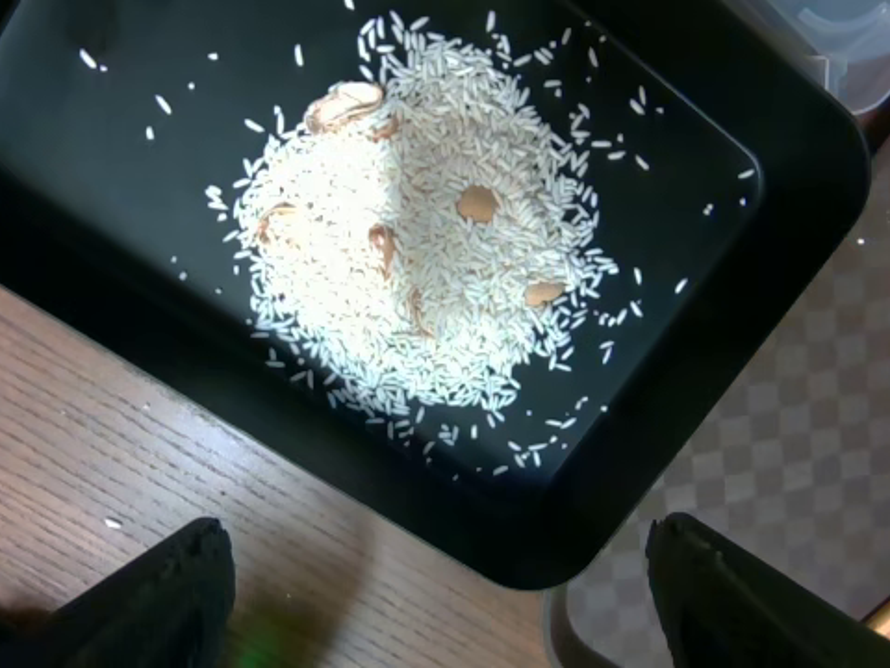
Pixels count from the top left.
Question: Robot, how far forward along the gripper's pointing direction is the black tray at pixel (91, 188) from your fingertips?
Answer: 5.4 in

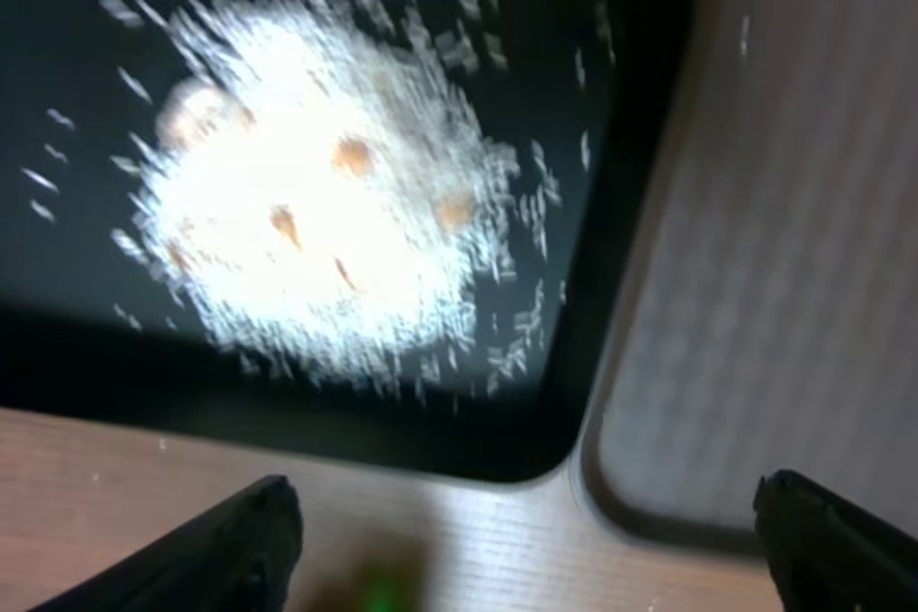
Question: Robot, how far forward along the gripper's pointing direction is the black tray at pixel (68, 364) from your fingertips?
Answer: 4.0 in

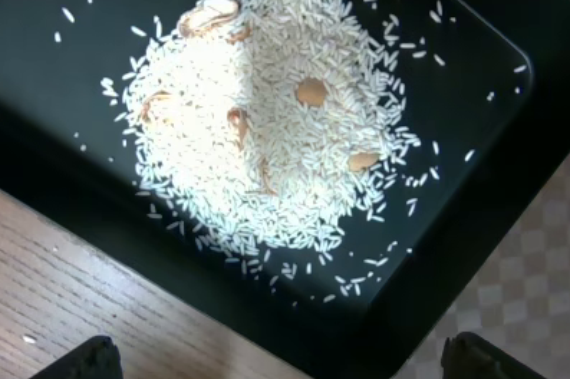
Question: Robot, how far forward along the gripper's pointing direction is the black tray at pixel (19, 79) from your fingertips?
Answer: 5.4 in

